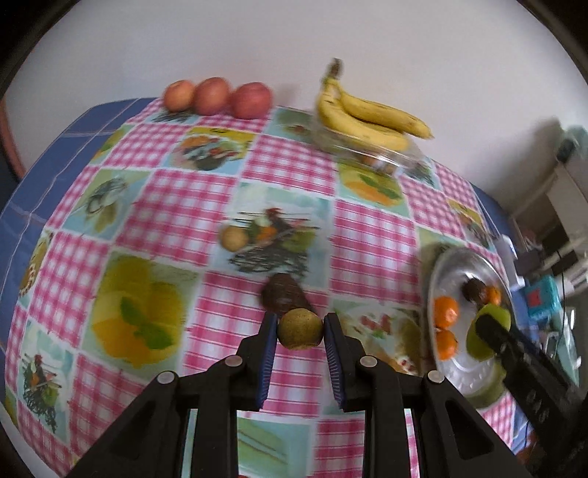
[INFO] closer: point (402, 99) or point (414, 273): Point (414, 273).
[INFO] measured depth of point (459, 200): 38 centimeters.
[INFO] depth order point (209, 270) vs point (301, 314) - farther: Point (209, 270).
